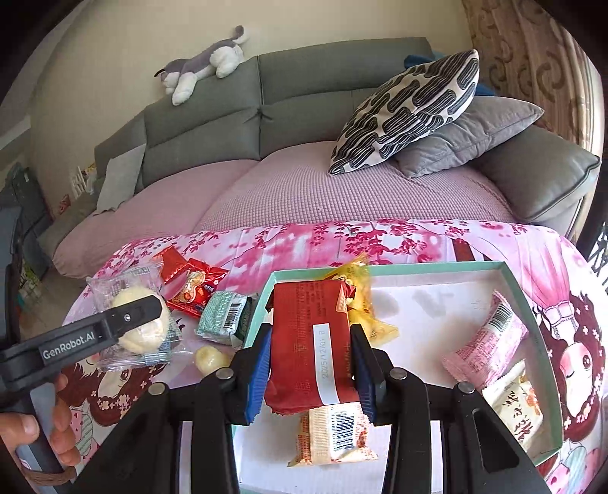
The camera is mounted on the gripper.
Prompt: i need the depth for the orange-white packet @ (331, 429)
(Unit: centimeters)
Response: 13.1 centimeters

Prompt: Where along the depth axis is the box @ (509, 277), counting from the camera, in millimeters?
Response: 201 millimeters

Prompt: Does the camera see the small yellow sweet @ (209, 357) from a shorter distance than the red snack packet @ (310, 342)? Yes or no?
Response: No

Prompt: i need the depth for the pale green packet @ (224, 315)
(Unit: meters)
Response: 0.242 meters

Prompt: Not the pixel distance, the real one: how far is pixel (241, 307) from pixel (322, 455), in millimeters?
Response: 174 millimeters

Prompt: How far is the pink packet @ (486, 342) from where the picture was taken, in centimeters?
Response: 14.9 centimeters

